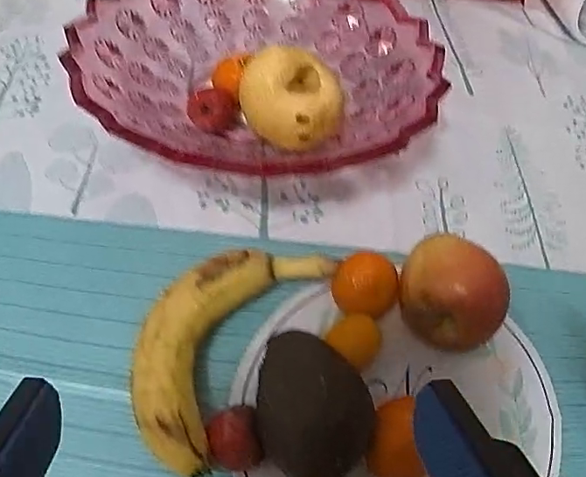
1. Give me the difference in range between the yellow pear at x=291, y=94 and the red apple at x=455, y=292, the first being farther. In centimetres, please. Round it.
6 centimetres.
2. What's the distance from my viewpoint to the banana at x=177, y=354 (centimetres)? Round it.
The depth is 26 centimetres.
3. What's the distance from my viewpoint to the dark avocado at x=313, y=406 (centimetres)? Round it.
Roughly 23 centimetres from the viewpoint.
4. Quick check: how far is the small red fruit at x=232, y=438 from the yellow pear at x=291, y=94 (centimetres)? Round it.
About 21 centimetres.
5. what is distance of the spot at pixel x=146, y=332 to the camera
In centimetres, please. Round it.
Its depth is about 27 centimetres.
